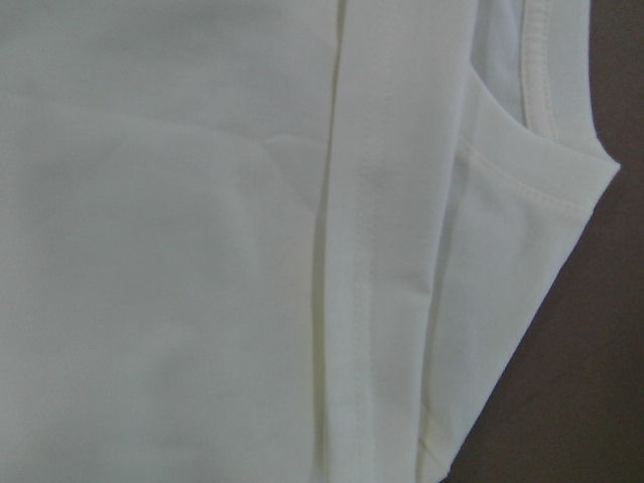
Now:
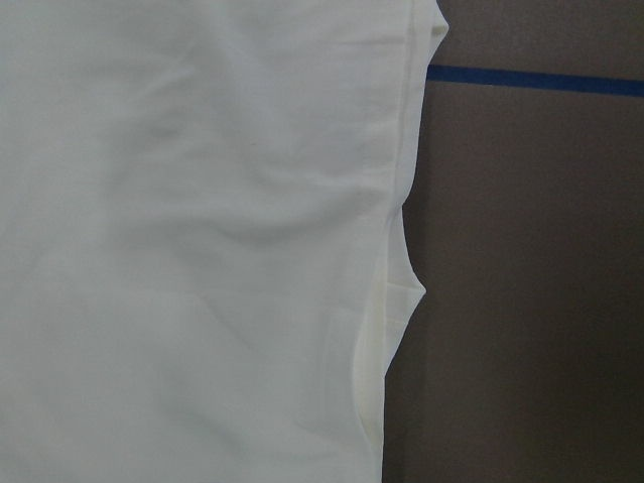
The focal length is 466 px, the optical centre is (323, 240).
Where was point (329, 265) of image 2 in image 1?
[476, 116]
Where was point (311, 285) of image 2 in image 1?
[448, 145]
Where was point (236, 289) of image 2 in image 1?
[330, 139]
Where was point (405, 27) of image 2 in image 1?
out of view
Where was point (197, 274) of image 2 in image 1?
[268, 107]
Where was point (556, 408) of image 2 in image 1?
out of view
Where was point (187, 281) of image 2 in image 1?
[252, 117]
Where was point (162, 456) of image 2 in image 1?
[191, 397]
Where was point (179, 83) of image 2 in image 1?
out of view
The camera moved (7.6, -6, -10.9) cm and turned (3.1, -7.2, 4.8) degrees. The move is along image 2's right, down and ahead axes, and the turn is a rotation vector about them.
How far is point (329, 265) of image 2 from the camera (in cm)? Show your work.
Same point in image 1: (476, 116)
Lens distortion: small
Without the rotation = (476, 116) rotated by (-3.1, 7.2, -4.8) degrees = (531, 122)
Parallax in x = 531 - 329 = 202 px
Pixels from centre = 531 - 323 = 208 px
Depth = (focal length * move right - pixels from centre * move ahead) / parallax = (466 * 7.6 - 208 * (-10.9)) / 202 = (3541.6 - (-2267.2)) / 202 = 5808.8 / 202 = 28.8 cm
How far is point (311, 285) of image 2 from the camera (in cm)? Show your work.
Same point in image 1: (448, 145)
Lens distortion: small
Without the rotation = (448, 145) rotated by (-3.1, 7.2, -4.8) degrees = (504, 155)
Parallax in x = 504 - 311 = 193 px
Pixels from centre = 504 - 323 = 181 px
Depth = (focal length * move right - pixels from centre * move ahead) / parallax = (466 * 7.6 - 181 * (-10.9)) / 193 = (3541.6 - (-1972.9)) / 193 = 5514.5 / 193 = 28.6 cm
